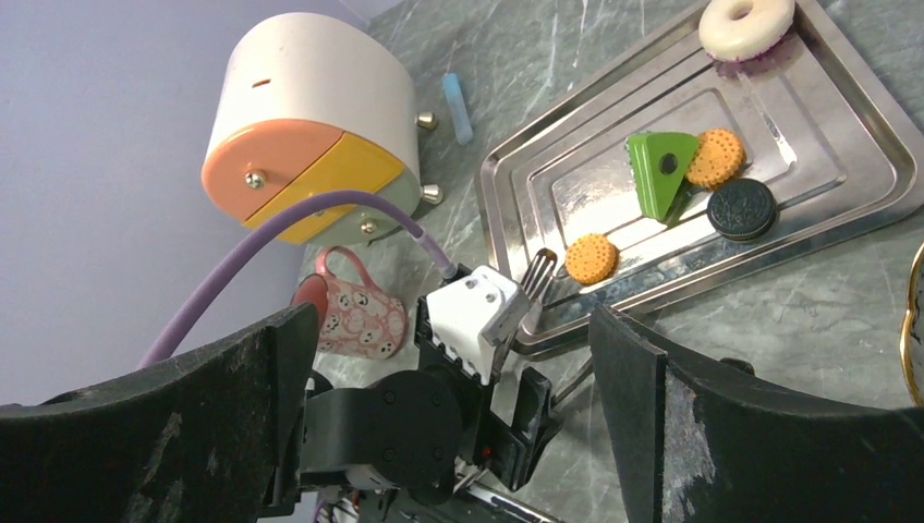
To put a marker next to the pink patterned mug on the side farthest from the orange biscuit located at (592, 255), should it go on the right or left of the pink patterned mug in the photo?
left
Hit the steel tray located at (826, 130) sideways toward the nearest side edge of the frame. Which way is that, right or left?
right
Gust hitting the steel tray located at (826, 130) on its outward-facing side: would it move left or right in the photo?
left
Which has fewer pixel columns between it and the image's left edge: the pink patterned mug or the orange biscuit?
the pink patterned mug
